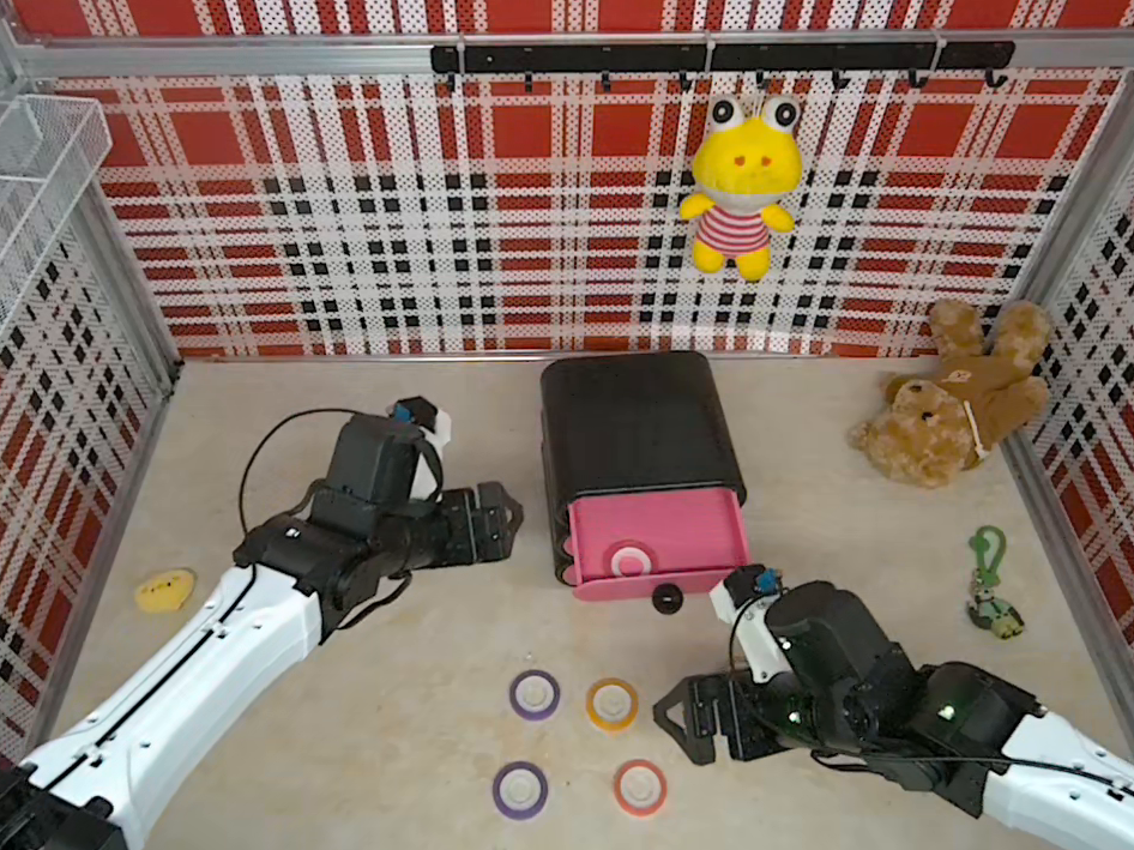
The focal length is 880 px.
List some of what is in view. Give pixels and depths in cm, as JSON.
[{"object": "green keychain toy", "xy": [990, 540], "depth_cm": 105.0}, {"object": "black hook rail", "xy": [451, 62], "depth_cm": 90.3}]
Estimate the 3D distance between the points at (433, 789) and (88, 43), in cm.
84.0
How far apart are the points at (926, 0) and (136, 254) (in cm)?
97.5
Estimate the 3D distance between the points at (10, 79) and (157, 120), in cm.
14.4
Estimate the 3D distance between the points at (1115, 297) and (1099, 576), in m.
0.33
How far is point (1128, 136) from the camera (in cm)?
96.5
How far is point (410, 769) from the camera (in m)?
0.88
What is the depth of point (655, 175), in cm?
107.2
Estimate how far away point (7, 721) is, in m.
0.92
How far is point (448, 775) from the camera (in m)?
0.88
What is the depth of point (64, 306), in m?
1.05
